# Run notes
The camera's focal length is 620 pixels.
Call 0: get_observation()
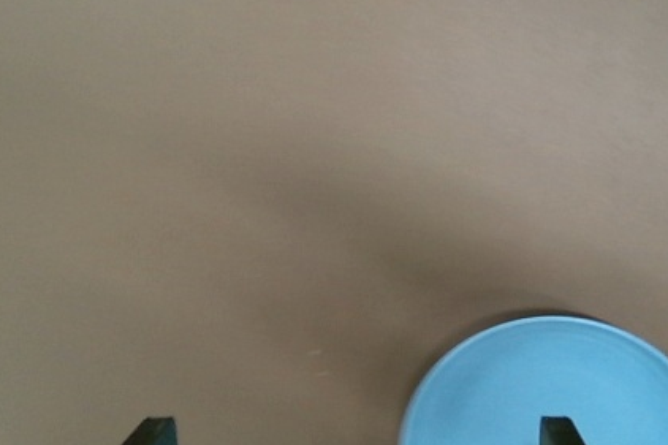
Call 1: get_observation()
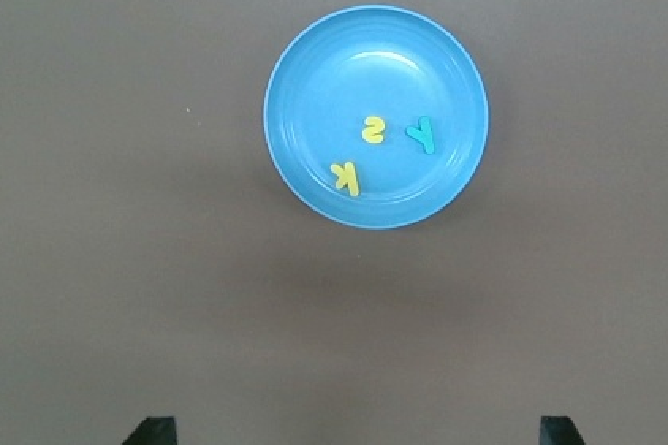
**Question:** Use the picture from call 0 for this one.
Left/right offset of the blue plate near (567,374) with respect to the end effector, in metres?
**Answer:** 0.118 m to the right

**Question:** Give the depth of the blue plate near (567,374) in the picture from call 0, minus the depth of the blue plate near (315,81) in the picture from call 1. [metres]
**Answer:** -0.158 m

